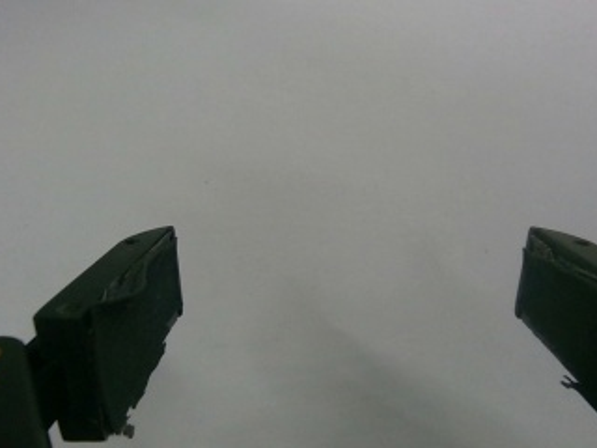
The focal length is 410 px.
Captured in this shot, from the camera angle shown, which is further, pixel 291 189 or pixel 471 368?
pixel 291 189

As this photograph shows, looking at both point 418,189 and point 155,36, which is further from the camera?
point 155,36

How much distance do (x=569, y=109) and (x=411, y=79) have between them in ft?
0.315

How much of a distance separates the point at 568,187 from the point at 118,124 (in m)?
0.210

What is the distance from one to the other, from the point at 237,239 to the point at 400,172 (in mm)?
80

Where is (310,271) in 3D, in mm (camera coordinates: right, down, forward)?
(5, 17, 147)

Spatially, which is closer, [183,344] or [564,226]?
[183,344]

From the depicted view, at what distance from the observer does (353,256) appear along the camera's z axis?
153 millimetres

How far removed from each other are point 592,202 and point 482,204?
59 mm

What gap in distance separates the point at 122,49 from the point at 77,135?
64 millimetres

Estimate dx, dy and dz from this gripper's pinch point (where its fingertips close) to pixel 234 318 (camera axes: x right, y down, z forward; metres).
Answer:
(-0.034, 0.024, 0.022)

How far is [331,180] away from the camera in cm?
17.4

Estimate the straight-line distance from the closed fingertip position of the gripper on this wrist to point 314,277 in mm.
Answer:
37

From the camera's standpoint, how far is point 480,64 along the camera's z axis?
244 mm

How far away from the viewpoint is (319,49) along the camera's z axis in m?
0.231

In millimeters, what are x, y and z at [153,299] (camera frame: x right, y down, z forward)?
(-28, 15, 79)

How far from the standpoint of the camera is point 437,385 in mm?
128

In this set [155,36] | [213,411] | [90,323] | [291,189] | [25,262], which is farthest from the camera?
[155,36]

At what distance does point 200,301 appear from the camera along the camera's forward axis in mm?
136

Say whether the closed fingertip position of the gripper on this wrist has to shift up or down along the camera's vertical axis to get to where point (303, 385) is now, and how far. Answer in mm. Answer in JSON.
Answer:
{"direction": "down", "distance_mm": 43}

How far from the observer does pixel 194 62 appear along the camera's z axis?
0.690ft

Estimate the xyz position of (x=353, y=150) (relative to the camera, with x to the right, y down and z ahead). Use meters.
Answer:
(0.025, -0.034, 0.186)

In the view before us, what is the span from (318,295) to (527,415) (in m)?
0.077

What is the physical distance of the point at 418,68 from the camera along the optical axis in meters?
0.232

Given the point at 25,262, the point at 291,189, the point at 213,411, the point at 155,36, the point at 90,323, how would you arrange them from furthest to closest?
1. the point at 155,36
2. the point at 291,189
3. the point at 25,262
4. the point at 213,411
5. the point at 90,323

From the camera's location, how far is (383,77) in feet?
0.731

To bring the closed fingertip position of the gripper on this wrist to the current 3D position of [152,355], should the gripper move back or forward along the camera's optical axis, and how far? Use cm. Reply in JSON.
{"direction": "back", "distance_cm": 3.3}
